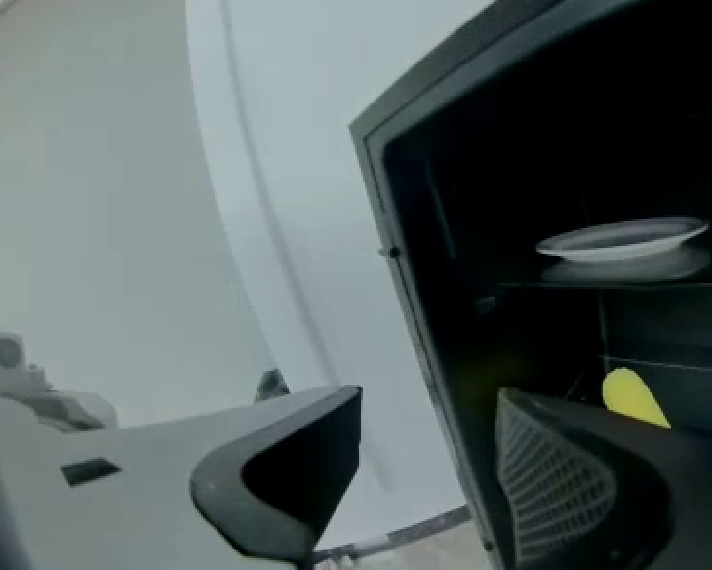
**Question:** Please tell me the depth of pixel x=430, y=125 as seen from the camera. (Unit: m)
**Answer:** About 0.162 metres.

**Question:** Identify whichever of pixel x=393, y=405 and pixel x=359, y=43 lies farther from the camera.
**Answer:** Pixel x=393, y=405.

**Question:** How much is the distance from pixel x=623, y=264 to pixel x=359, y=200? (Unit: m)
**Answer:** About 0.519 metres.

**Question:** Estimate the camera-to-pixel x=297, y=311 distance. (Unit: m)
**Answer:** About 0.668 metres.

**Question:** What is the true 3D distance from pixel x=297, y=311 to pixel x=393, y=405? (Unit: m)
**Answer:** About 0.327 metres.

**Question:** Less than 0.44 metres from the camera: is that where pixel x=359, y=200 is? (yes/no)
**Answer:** No.

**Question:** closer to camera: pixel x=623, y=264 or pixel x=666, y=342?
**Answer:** Pixel x=623, y=264.

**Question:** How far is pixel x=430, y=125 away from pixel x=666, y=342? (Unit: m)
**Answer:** About 0.434 metres.

